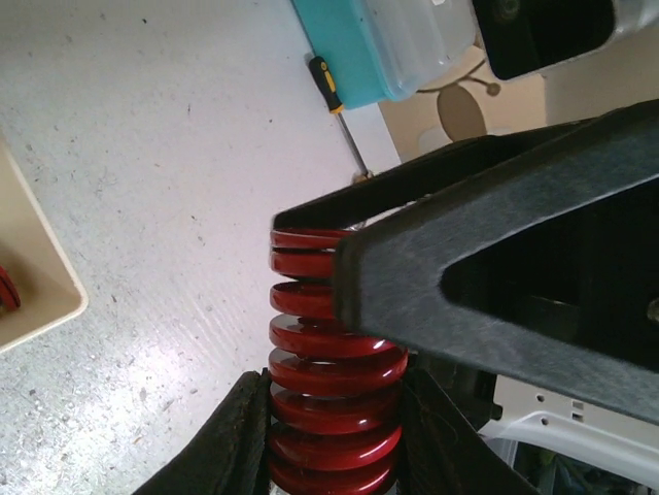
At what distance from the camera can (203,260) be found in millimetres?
317

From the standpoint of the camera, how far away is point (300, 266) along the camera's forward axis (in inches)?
3.23

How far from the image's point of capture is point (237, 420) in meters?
0.065

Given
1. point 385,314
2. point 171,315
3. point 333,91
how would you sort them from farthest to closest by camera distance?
point 333,91 → point 171,315 → point 385,314

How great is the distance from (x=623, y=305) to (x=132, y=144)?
298 mm

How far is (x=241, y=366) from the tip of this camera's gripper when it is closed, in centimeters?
26.3

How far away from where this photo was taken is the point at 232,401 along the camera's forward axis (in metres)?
0.072

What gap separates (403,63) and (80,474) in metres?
0.421

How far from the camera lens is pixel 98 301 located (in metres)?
0.257

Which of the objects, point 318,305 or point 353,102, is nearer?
point 318,305

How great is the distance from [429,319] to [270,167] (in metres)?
0.338

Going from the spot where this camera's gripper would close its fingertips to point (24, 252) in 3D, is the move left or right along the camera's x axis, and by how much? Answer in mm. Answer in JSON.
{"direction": "left", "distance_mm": 161}

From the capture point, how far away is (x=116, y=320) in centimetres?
26.5

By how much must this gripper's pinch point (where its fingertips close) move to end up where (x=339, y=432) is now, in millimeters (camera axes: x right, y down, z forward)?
(0, 1, -19)

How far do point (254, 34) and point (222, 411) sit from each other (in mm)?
388

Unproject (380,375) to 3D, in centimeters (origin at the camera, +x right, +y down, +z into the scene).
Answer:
(0.9, 2.5, 8.0)

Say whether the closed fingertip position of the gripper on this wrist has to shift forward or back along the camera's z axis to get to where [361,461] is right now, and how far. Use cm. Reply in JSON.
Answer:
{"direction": "back", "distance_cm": 2.0}

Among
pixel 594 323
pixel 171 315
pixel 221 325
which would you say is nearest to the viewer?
pixel 594 323

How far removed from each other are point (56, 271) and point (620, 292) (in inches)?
8.66

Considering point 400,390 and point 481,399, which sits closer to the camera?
point 400,390

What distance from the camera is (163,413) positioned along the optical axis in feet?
0.931

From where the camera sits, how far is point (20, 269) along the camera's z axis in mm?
208

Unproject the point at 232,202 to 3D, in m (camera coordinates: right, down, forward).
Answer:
(-0.088, -0.042, 0.342)

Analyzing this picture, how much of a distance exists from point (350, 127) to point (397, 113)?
0.149 meters

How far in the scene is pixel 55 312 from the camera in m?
0.184

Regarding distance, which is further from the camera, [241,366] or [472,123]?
[472,123]

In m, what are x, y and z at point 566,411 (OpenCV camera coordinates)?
(0.182, 0.125, 0.312)
